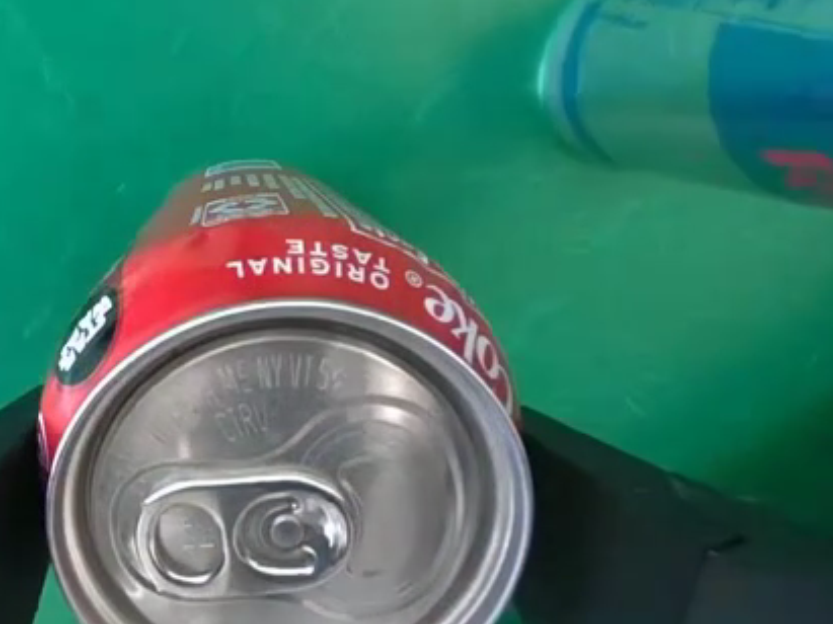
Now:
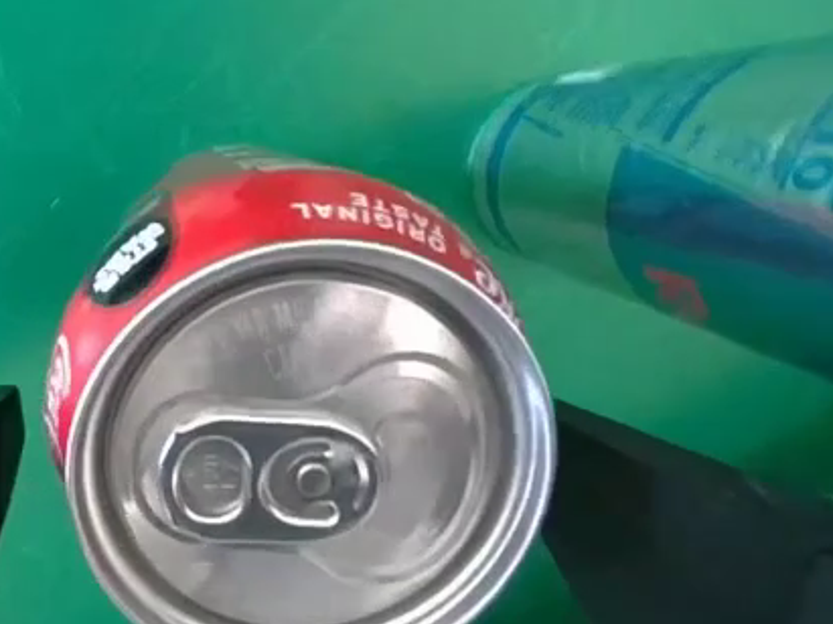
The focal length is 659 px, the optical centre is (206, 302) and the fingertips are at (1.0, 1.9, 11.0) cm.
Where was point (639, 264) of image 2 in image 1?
[757, 150]
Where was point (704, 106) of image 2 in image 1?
out of view
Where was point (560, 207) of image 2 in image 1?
[653, 104]
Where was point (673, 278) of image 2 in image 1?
[803, 158]
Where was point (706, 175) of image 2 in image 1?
[829, 36]
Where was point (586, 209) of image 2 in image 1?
[685, 101]
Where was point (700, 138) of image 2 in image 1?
out of view
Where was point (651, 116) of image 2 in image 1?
out of view
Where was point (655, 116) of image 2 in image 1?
out of view
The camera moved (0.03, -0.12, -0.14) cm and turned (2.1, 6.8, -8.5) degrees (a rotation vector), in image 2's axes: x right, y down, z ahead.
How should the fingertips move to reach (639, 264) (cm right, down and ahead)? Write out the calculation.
Match in image 1: (757, 150)
Lens distortion: small
With the camera's turn undone = (757, 150) rotated by (-2.1, -6.8, 8.5) degrees = (646, 257)
Parallax in x = 646 - 639 = 7 px, too small to triangulate
Depth ≈ 12.0 cm
Right of the camera = (x - centre x) · depth / focal length = (639 - 206) · 12.0 / 659 = 7.9 cm
Down from the camera = (y - centre y) · depth / focal length = (264 - 302) · 12.0 / 659 = -0.7 cm
Offset = (right, down, depth) - fingertips = (7.9, -0.7, 12.0) - (1.0, 1.9, 11.0) = (6.9, -2.6, 1.0) cm
Would the fingertips close on that exact spot? no
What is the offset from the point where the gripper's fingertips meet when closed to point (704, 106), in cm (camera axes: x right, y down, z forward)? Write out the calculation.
Match in image 1: out of view, so can't triangulate
Depth ≈ 10.8 cm
Right of the camera ≈ 8.3 cm
Down from the camera ≈ -3.3 cm
Offset = (right, down, depth) - fingertips = (8.3, -3.3, 10.8) - (1.0, 1.9, 11.0) = (7.3, -5.2, -0.2) cm
Would the fingertips close on that exact spot? no
